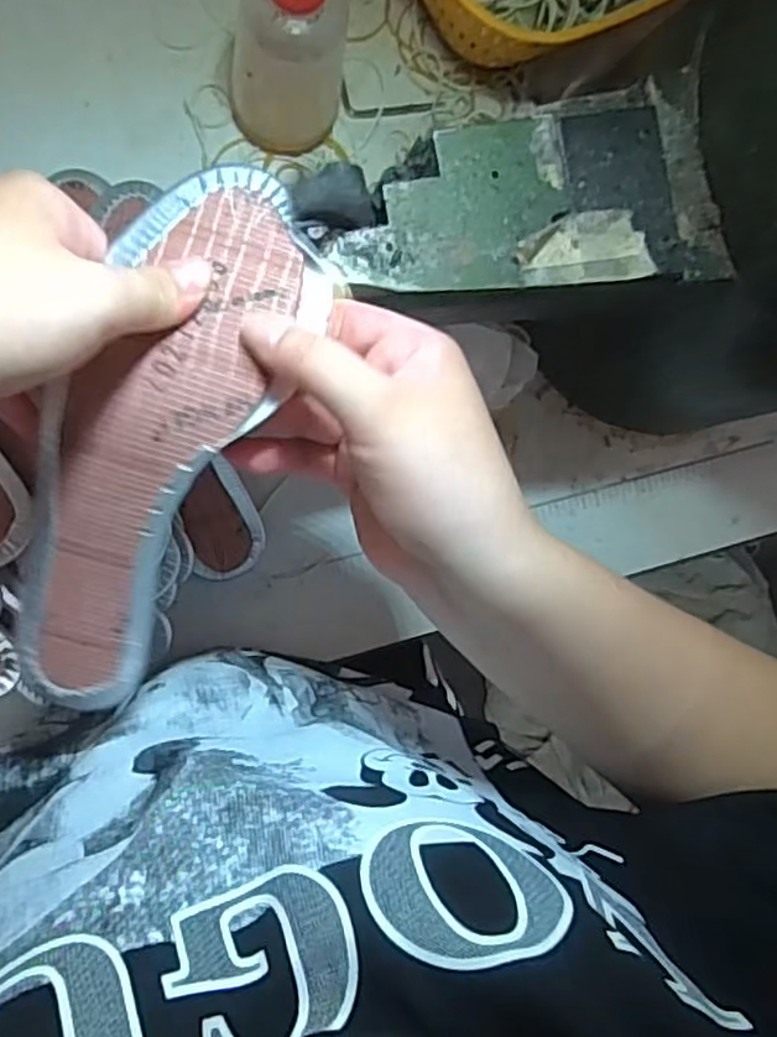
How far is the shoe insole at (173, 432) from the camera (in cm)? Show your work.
Edge pixels: (279, 180), (23, 678)
Real span ≈ 22.1 cm
Span in pixels = sqrt((279 - 23)^2 + (678 - 180)^2) = 560 px
Focal length ≈ 770 px
Distance = focal length * real span / span in pixels = 770 * 22.1 / 560 = 30.4 cm
